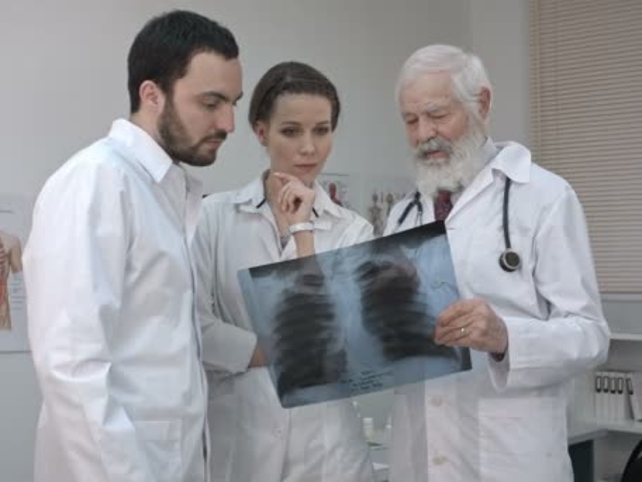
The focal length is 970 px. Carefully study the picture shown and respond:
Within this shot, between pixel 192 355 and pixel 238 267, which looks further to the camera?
pixel 238 267

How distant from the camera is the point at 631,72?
4.80 metres

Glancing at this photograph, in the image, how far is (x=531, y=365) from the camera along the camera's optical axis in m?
1.83

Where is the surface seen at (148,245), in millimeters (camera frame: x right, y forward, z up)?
(-289, 1634, -8)

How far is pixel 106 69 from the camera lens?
342cm

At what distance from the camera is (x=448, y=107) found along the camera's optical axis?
205 cm

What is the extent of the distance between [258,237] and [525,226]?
60cm

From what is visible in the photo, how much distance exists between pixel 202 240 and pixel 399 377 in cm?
58

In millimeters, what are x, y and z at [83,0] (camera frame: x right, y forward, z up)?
(-816, 3358, 826)

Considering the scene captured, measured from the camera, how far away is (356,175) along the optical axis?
441cm

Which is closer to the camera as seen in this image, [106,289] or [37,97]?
[106,289]

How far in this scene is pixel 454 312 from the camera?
69.6 inches

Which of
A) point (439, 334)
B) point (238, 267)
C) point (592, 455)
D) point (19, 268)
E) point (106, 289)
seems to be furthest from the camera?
point (592, 455)

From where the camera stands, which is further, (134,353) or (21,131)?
(21,131)

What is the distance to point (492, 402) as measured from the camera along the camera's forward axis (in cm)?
194

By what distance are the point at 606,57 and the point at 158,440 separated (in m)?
3.91

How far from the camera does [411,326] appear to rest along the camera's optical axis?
6.05ft

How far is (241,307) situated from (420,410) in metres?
0.46

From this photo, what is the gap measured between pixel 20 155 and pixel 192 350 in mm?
1705

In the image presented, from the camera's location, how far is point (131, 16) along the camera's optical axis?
3.51 metres

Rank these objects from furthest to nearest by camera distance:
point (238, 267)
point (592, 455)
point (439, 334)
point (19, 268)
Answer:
point (592, 455) > point (19, 268) > point (238, 267) > point (439, 334)

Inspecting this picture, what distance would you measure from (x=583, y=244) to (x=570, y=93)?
10.7 feet

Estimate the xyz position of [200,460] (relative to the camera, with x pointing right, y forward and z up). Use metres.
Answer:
(-0.21, 1.73, -0.39)
